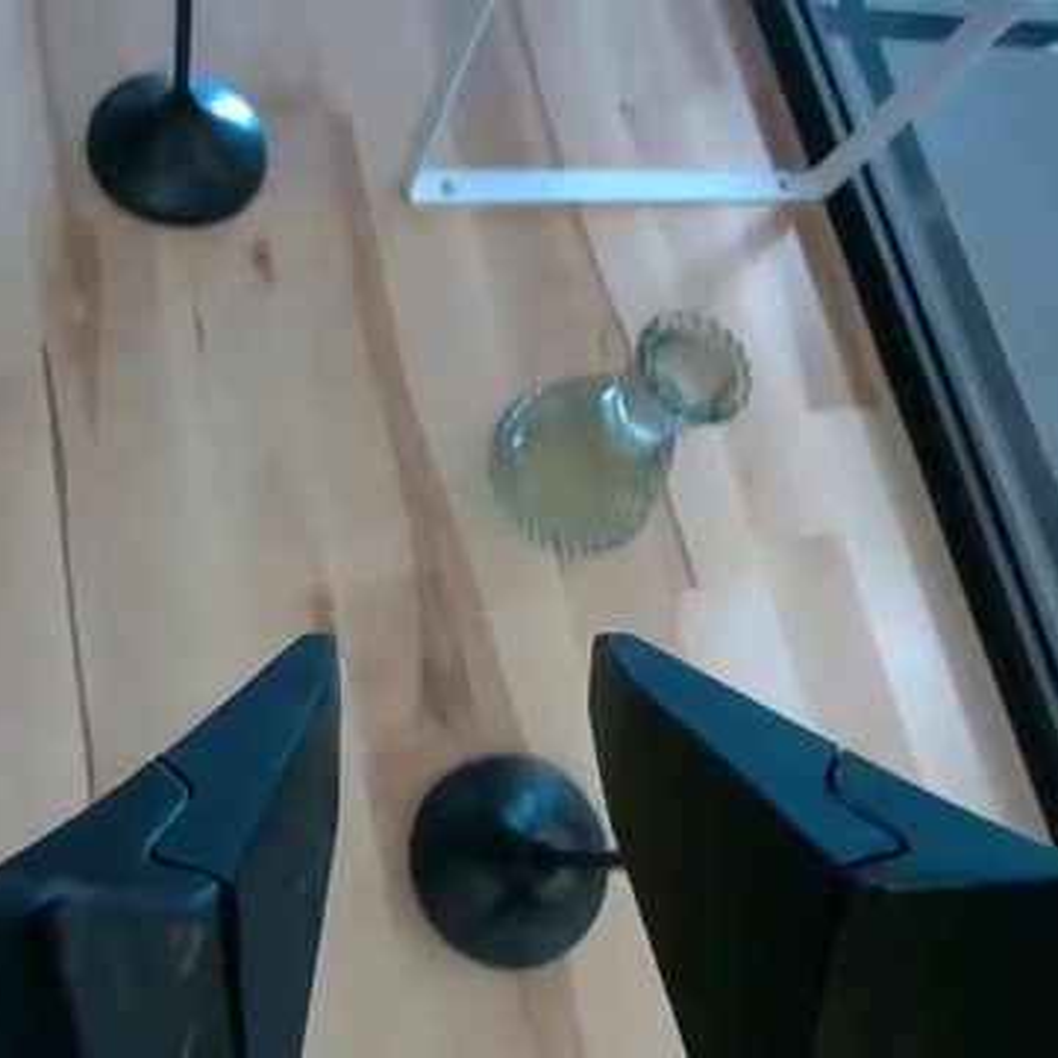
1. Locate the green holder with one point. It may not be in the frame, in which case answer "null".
[592, 456]
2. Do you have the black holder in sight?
yes
